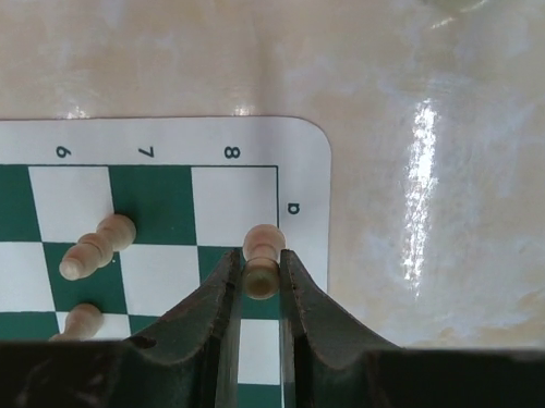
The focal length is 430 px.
how far is it the surface at column 543, row 218 to the surface at column 376, row 161
Reply in plain English.
Answer: Roughly 7.5cm.
Give the depth of the green-and-white checked mat at pixel column 309, row 171 relative to the camera. Reply in plain English.
Answer: 17.9cm or so.
